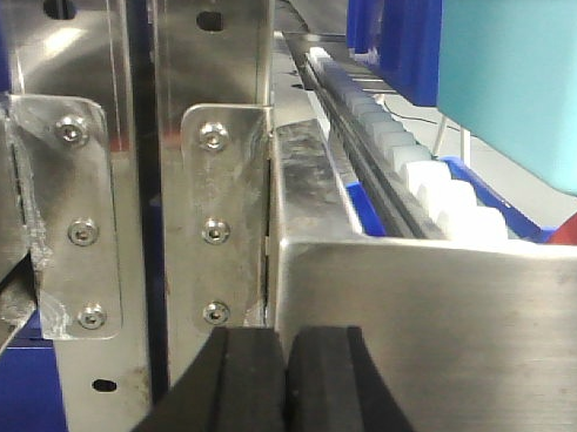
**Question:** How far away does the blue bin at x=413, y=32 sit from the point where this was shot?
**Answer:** 0.505 metres or so.

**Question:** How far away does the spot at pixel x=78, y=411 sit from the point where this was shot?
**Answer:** 0.327 metres or so.

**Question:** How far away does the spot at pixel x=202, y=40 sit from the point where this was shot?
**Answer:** 0.240 metres or so.

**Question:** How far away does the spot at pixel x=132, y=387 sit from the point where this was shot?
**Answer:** 0.317 metres or so.

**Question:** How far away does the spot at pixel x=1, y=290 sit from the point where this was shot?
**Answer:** 0.269 metres or so.

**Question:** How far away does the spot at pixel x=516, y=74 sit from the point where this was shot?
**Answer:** 0.326 metres or so.

